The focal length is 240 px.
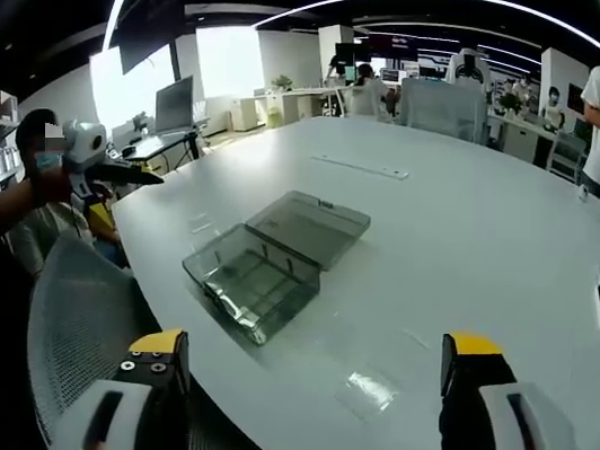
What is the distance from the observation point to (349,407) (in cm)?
17.3

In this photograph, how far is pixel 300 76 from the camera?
517.6cm

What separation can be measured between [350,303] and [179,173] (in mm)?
763

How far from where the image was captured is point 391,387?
183 mm

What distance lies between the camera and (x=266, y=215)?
15.63 inches

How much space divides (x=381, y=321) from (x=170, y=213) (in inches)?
20.45

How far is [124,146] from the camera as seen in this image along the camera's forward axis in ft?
6.393

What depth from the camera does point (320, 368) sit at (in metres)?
0.213

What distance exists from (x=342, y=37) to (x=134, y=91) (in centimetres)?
486.7

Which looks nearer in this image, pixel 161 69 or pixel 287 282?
pixel 287 282

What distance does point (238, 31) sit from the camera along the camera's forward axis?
3.788m

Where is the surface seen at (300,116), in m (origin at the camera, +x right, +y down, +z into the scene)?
(0.001, -2.044, 4.155)

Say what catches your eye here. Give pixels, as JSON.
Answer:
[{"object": "mesh chair", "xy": [79, 316]}, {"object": "small clear sheet", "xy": [370, 390]}]

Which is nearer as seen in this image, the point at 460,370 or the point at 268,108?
the point at 460,370

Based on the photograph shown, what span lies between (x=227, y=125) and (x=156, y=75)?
1.956m

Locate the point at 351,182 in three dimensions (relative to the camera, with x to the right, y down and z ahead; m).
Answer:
(0.122, -0.102, 0.549)

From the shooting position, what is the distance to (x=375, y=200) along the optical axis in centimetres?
47.2

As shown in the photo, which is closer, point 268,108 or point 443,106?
point 443,106
